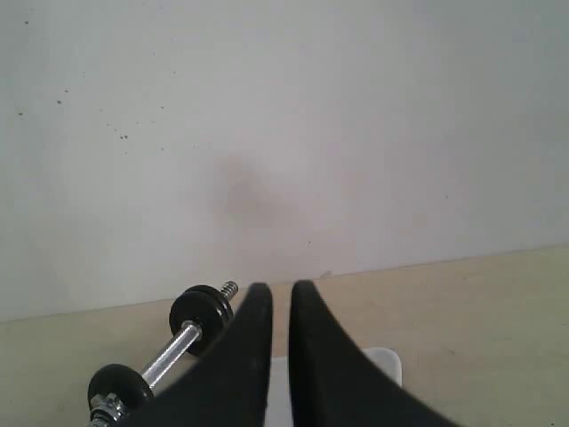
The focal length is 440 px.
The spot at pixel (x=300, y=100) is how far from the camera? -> About 669 mm.
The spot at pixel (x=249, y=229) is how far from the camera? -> About 761 mm.
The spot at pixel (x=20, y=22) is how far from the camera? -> About 765 mm.
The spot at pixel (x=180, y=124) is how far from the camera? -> About 737 mm.
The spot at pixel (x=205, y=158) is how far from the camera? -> About 743 mm.
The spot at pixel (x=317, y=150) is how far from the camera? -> About 685 mm.
